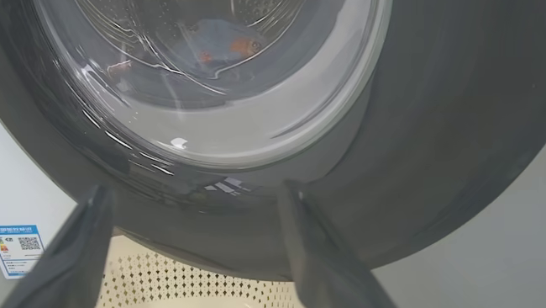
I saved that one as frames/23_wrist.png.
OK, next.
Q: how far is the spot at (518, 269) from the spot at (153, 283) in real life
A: 57.1 cm
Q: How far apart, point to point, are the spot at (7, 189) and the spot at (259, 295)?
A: 36.2 cm
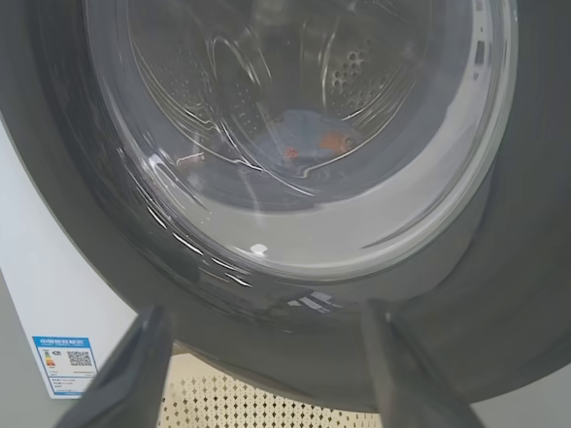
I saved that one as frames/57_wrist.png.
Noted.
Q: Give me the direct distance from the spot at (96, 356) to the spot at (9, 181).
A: 23.4 cm
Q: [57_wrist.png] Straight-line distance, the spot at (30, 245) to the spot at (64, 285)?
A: 5.7 cm
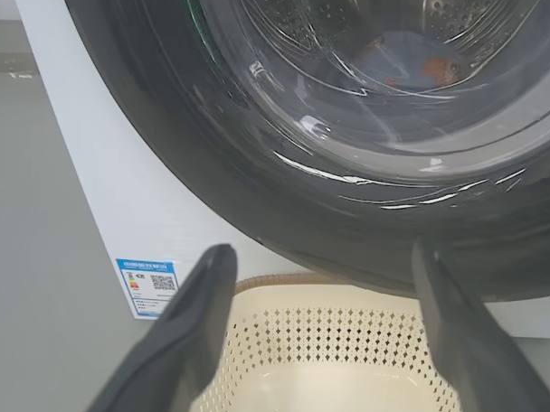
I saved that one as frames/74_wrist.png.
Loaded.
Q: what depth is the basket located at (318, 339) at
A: 52.8 cm
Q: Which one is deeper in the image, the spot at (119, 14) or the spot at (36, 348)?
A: The spot at (36, 348)
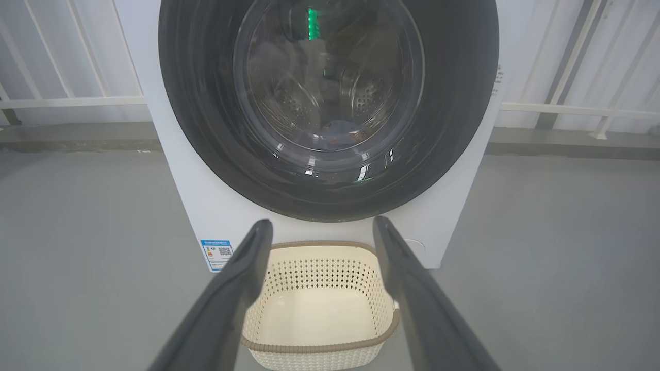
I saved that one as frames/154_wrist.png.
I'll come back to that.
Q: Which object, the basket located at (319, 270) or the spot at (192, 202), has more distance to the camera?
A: The basket located at (319, 270)
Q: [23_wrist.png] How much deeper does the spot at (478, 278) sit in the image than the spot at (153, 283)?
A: 13.1 cm
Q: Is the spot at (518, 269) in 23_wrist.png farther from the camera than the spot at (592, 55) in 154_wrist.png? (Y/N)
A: N
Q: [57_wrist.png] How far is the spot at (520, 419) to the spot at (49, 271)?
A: 60.5 cm
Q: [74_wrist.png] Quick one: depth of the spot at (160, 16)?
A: 32.1 cm
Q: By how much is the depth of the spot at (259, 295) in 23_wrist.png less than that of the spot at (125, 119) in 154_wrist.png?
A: 52.9 cm
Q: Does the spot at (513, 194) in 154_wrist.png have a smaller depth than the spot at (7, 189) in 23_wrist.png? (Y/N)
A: N
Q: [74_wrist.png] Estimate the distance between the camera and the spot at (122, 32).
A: 32.0 cm
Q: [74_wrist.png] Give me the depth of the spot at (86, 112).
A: 39.6 cm
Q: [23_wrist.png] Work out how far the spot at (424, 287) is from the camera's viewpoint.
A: 66.5 cm
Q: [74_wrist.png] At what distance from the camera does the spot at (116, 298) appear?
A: 63.6 cm
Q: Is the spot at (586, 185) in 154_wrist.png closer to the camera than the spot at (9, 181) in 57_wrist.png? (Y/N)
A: N
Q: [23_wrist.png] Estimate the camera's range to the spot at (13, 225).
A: 49.3 cm
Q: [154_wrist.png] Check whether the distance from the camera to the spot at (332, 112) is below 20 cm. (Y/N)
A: N
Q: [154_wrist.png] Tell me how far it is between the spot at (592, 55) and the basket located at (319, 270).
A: 157.4 cm
